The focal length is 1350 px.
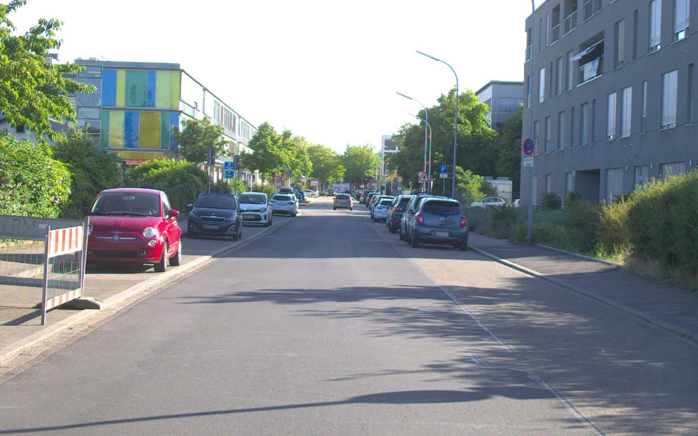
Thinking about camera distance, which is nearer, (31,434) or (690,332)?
(31,434)

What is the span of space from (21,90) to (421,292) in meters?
11.2

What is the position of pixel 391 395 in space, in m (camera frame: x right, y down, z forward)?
(0.32, 1.33, 10.14)

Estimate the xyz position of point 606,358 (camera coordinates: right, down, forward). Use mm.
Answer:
(2553, 1383, 13352)

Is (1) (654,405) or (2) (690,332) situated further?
(2) (690,332)

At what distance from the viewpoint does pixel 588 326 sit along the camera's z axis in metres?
16.8

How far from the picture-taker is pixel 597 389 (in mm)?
11121

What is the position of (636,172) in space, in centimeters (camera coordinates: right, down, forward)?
(1421, -223, 6654)

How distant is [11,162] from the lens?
88.0 feet

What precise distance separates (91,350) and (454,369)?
137 inches

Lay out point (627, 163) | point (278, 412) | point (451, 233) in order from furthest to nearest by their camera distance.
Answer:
point (627, 163) → point (451, 233) → point (278, 412)

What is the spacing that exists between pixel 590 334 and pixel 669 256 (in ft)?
33.7

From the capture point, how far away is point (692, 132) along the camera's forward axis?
55.9 m

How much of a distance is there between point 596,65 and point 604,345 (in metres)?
65.4

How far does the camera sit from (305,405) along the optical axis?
31.6ft

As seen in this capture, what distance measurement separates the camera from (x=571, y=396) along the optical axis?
34.4ft

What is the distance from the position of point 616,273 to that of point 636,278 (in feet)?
5.16

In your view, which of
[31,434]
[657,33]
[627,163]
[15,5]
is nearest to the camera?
[31,434]

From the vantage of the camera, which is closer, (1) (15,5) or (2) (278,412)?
(2) (278,412)

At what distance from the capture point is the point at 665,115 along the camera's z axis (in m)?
60.6

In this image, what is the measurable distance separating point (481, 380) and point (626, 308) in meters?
9.11

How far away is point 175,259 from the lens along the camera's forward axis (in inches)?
943

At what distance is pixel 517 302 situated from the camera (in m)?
20.0
